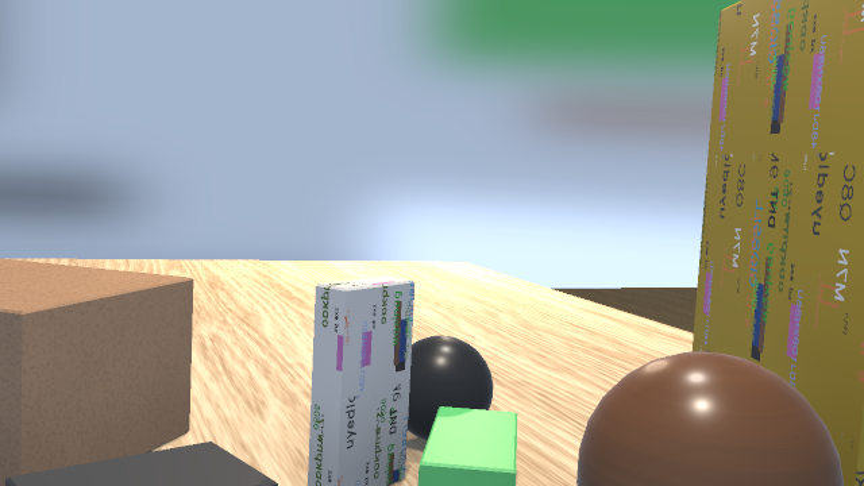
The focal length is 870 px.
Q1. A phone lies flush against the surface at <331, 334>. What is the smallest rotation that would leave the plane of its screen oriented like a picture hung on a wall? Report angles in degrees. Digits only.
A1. 0

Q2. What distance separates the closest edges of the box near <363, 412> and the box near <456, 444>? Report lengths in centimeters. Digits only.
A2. 1.0

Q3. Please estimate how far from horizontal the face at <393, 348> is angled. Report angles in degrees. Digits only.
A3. 90

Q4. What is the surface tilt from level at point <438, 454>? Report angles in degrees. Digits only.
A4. 0

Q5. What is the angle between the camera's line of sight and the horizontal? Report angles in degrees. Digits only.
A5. 5

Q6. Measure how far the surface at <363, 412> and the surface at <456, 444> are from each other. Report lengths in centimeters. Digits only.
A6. 3.3

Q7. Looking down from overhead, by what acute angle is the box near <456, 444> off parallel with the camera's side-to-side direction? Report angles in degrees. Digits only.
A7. 84

